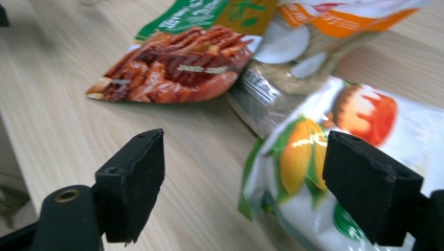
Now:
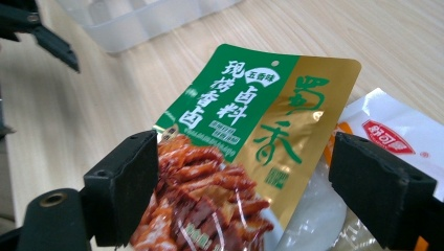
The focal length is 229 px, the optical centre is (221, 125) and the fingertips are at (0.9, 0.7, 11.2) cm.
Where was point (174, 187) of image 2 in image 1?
[163, 54]
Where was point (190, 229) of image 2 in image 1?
[183, 67]
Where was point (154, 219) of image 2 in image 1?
[148, 77]
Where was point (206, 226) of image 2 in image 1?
[197, 63]
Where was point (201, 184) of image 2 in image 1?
[187, 48]
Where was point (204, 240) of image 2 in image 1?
[197, 68]
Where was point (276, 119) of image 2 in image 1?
out of view
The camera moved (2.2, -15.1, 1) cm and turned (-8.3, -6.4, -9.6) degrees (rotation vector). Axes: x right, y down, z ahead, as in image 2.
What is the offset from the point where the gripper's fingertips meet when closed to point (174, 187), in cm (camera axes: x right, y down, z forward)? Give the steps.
In image 1: (163, 54)
Lens distortion: small
Corrected for the turn = (163, 54) rotated by (8.3, 6.4, 9.6) degrees = (203, 10)
Parallax in y = 10 - 187 = -177 px
Pixels from centre = 10 - 125 = -115 px
Depth = (focal length · move down - pixels from centre · move ahead) / parallax = (229 · (-15.1) - (-115) · 1) / (-177) = (-3457.9 - (-115)) / (-177) = -3342.9 / (-177) = 18.9 cm
Right of the camera = (x - centre x) · depth / focal length = (174 - 221) · 18.9 / 229 = -3.9 cm
Down from the camera = (y - centre y) · depth / focal length = (187 - 125) · 18.9 / 229 = 5.1 cm
Offset = (right, down, depth) - fingertips = (-3.9, 5.1, 18.9) - (0.9, 0.7, 11.2) = (-4.8, 4.4, 7.7) cm
Between the fingers? no
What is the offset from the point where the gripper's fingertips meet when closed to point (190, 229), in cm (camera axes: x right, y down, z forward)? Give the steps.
In image 1: (183, 67)
Lens distortion: small
Corrected for the turn = (183, 67) rotated by (8.3, 6.4, 9.6) degrees = (221, 27)
Parallax in y = 27 - 229 = -202 px
Pixels from centre = 27 - 125 = -98 px
Depth = (focal length · move down - pixels from centre · move ahead) / parallax = (229 · (-15.1) - (-98) · 1) / (-202) = (-3457.9 - (-98)) / (-202) = -3359.9 / (-202) = 16.6 cm
Right of the camera = (x - centre x) · depth / focal length = (190 - 221) · 16.6 / 229 = -2.2 cm
Down from the camera = (y - centre y) · depth / focal length = (229 - 125) · 16.6 / 229 = 7.5 cm
Offset = (right, down, depth) - fingertips = (-2.2, 7.5, 16.6) - (0.9, 0.7, 11.2) = (-3.1, 6.8, 5.4) cm
Between the fingers? no
